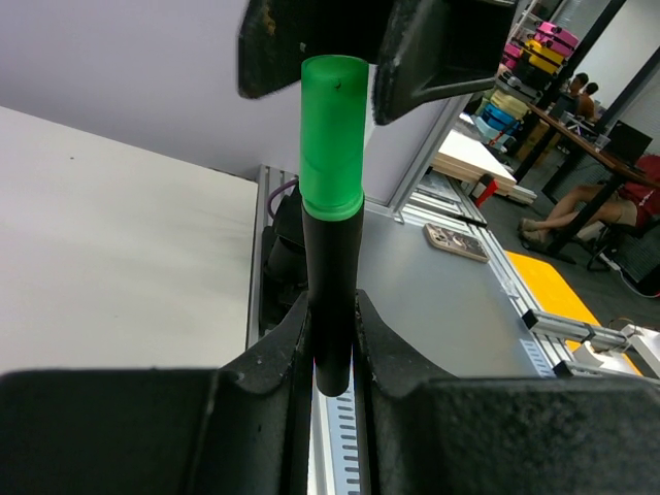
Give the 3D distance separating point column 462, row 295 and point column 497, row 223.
3.104 metres
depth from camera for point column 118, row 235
0.507 metres
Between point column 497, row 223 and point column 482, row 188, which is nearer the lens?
point column 482, row 188
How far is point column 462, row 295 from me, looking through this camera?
0.741 metres
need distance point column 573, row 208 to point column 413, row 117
3.534 metres
